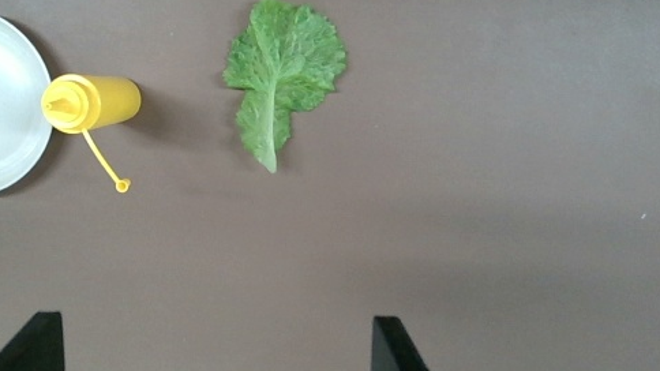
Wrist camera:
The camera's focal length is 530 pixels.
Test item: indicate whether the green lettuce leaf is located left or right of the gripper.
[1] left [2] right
[2] right
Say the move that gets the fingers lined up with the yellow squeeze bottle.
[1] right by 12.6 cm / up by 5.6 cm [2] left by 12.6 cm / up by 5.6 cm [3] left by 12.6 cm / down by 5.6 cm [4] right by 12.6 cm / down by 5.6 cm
[2] left by 12.6 cm / up by 5.6 cm
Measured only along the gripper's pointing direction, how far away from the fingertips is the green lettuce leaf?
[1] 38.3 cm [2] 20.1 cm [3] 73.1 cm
[1] 38.3 cm
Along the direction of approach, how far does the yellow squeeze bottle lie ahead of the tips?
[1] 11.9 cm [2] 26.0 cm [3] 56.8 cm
[2] 26.0 cm
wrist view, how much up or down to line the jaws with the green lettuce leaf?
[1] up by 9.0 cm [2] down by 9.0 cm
[1] up by 9.0 cm
